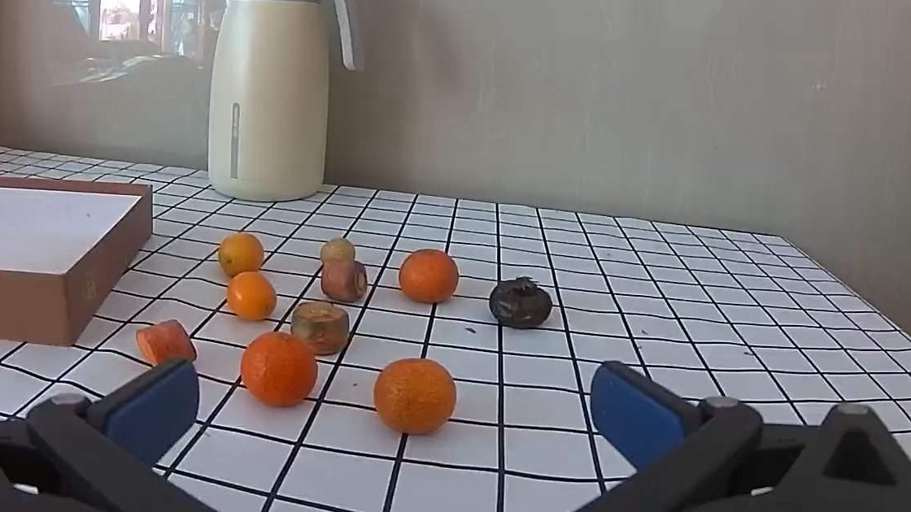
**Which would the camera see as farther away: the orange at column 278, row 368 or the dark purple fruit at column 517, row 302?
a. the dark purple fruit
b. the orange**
a

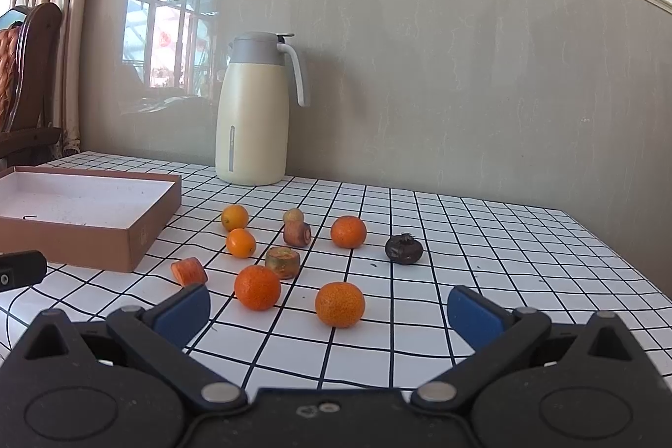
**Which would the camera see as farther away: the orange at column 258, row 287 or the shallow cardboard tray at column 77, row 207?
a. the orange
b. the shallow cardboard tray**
b

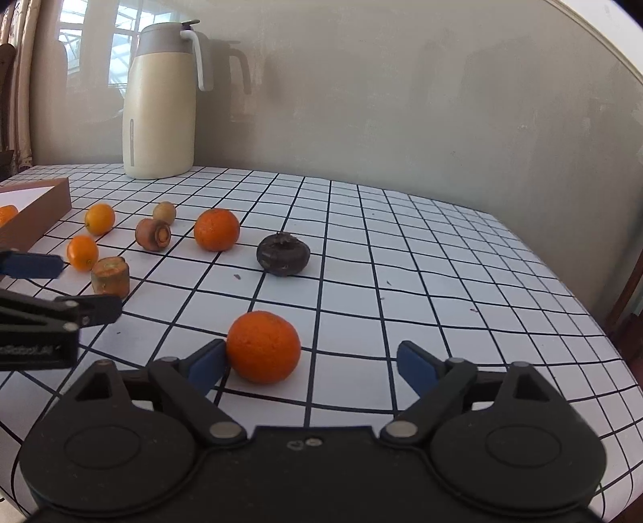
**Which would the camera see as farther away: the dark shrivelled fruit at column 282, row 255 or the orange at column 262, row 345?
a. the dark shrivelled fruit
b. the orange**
a

